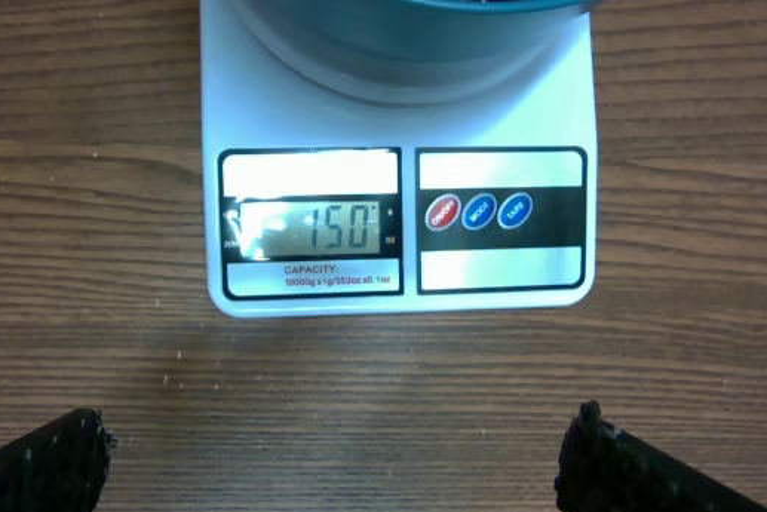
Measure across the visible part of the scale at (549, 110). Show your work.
Real size ~ 15.1 cm
Edge pixels: (203, 158), (595, 158)
Apparent size = 595 - 203 = 392 px
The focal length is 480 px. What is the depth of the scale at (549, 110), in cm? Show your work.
Distance = focal length * real size / apparent size = 480 * 15.1 / 392 = 18.5 cm
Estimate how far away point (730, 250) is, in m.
0.215
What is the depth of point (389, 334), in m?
0.200
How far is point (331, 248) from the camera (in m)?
0.183
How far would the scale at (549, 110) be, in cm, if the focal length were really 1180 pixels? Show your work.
Distance = focal length * real size / apparent size = 1180 * 15.1 / 392 = 45.5 cm
